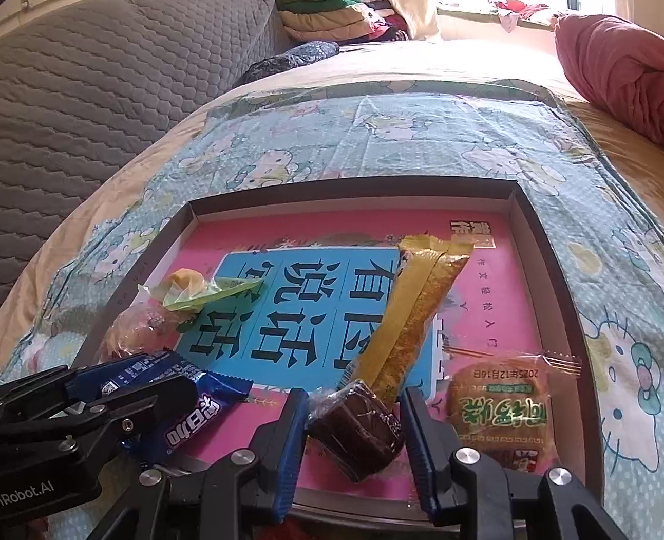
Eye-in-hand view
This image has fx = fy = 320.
1. What's the camera's distance to the point at (538,359), in meters? A rough figure will do. Number only.
0.10
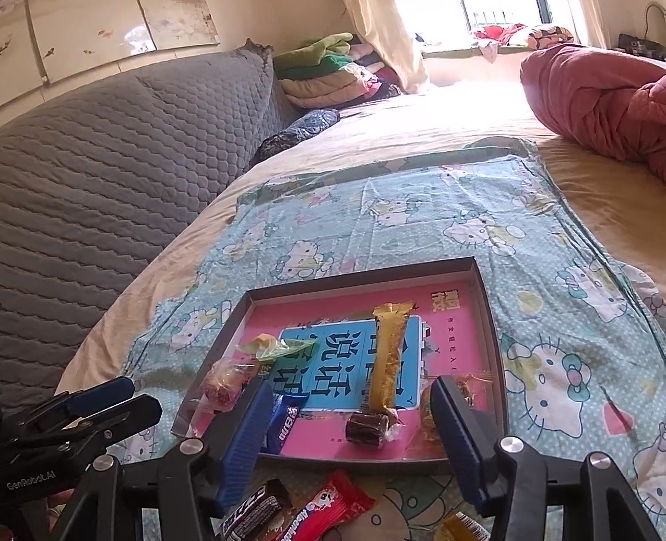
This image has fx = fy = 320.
2. What's the camera's distance to the point at (332,63), in meters? A rough figure will do. Number only.
1.59
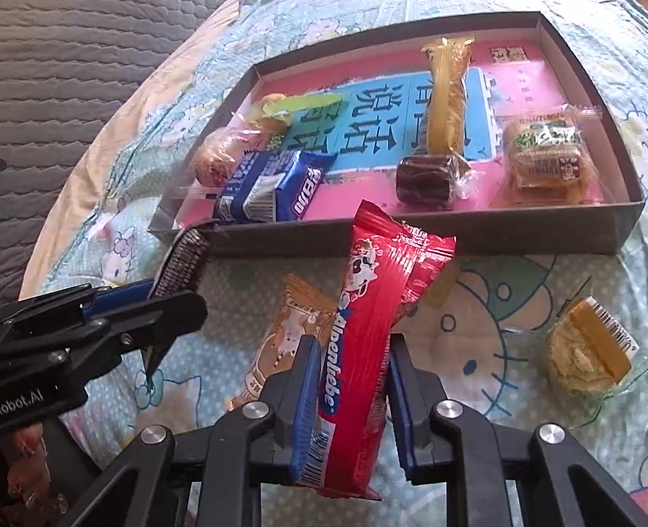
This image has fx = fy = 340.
3. What's the camera's distance to the point at (542,40), in meters? A rough figure will do. Number only.
0.20
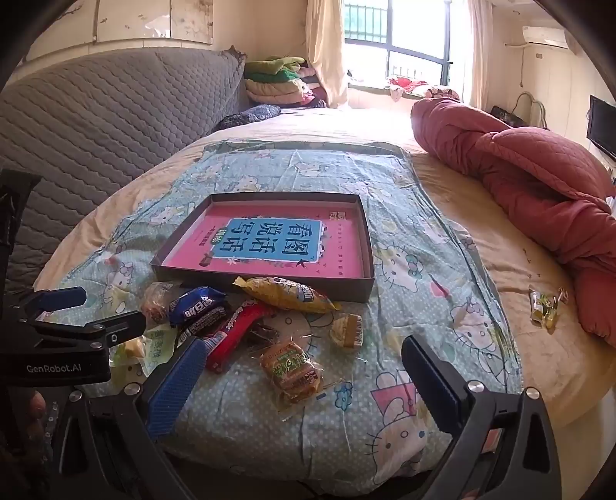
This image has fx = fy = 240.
4. What's the camera's distance to the point at (444,307), in meters? A rough figure will do. Number only.
0.26
